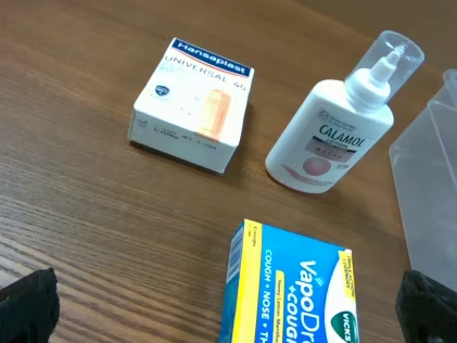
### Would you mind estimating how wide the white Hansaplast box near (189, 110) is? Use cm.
7.9 centimeters.

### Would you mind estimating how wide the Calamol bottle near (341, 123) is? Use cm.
5.9 centimeters.

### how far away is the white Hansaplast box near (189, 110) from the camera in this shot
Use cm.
26.3 centimeters.

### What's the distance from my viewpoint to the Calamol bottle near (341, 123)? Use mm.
239 millimeters.

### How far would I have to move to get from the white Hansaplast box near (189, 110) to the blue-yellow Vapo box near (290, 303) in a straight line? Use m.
0.149 meters.

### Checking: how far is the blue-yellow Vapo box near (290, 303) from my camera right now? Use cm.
20.3 centimeters.

